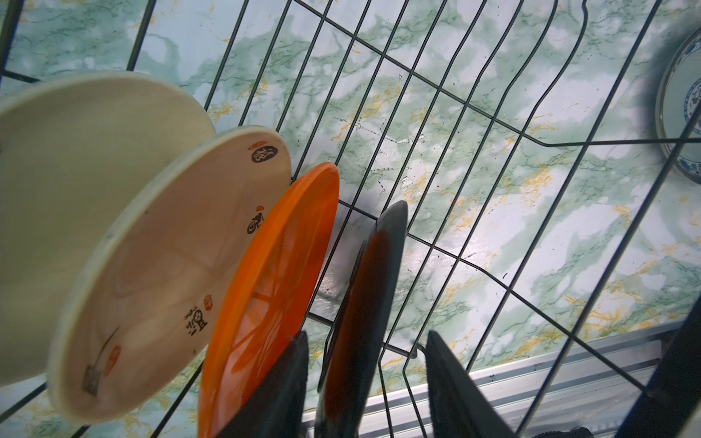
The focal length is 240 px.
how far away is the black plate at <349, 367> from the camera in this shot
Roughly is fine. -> That's 10 centimeters.
